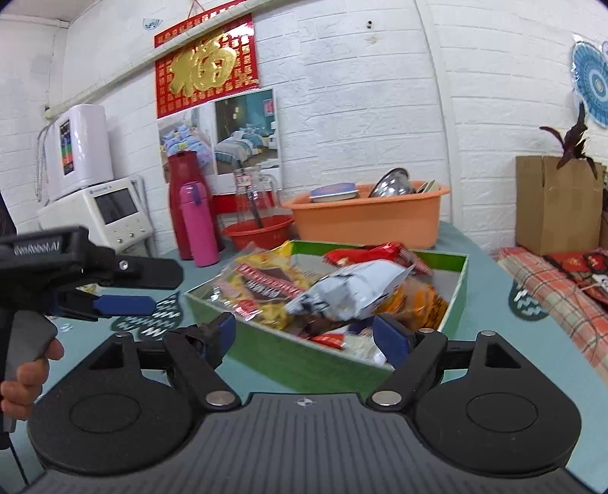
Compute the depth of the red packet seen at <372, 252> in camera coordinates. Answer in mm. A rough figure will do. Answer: 292
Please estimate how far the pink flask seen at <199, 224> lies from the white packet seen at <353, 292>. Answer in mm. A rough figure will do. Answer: 497
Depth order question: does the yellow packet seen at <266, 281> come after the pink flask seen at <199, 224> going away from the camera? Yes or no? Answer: no
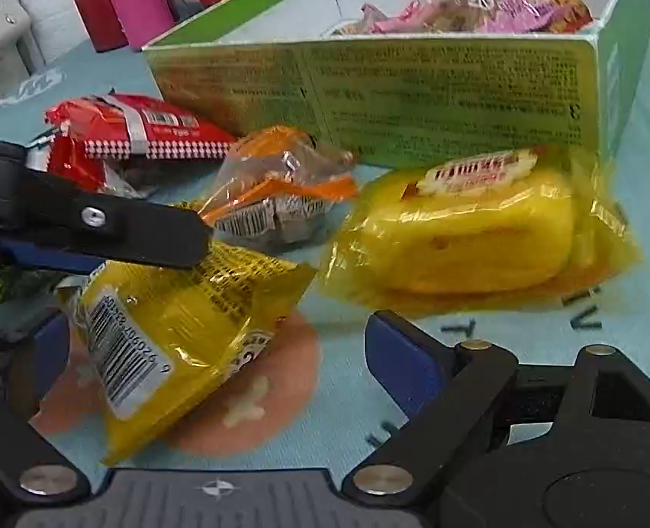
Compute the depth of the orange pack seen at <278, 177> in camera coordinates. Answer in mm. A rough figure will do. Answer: 214
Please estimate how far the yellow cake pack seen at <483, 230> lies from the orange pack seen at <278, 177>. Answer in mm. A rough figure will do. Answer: 85
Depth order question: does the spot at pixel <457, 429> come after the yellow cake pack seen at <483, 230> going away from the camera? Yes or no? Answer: no
